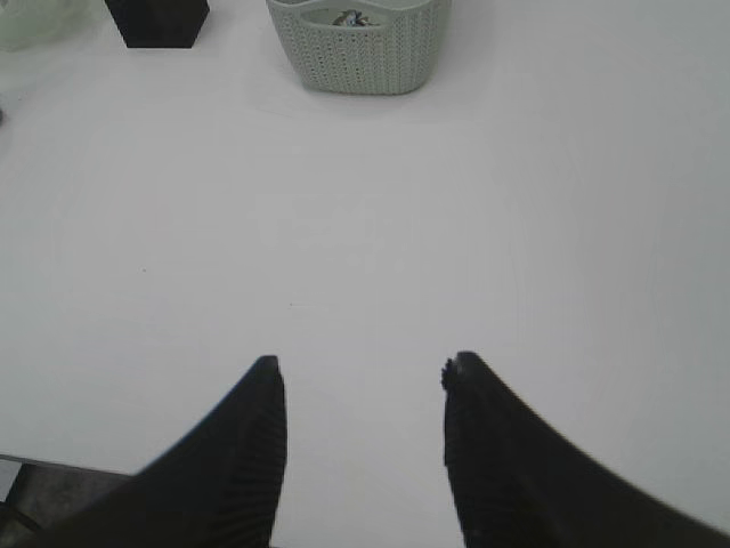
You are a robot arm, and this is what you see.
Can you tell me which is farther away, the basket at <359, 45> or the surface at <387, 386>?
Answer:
the basket at <359, 45>
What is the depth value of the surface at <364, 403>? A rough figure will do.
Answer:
around 345 mm
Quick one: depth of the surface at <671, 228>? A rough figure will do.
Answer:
around 401 mm
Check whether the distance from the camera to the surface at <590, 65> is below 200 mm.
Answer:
nope
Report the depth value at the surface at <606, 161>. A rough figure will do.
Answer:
around 443 mm
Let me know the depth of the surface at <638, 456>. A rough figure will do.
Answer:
around 315 mm
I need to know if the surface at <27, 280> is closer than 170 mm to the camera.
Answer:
nope
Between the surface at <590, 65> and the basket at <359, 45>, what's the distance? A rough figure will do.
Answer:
around 215 mm
